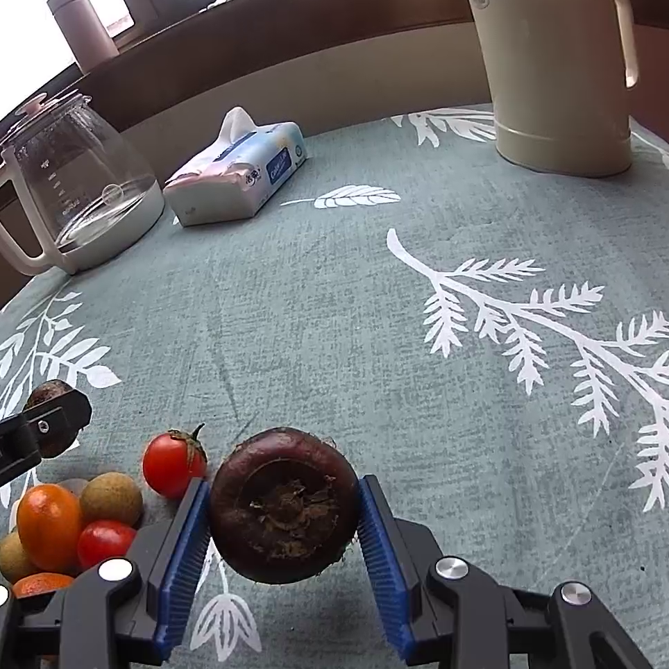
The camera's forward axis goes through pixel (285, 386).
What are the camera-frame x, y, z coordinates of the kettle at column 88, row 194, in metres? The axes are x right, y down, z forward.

(-0.219, -0.206, 0.410)

